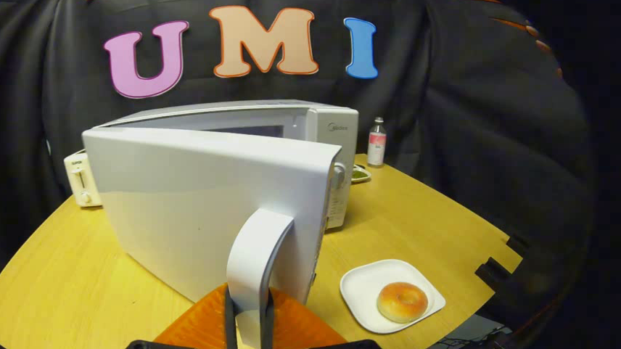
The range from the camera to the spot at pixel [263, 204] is 11.9 centimeters.
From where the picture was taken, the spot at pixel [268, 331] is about 8.3 centimeters away.
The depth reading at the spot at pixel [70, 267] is 20.3 centimeters.
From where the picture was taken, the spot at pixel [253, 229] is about 10.8 centimeters away.
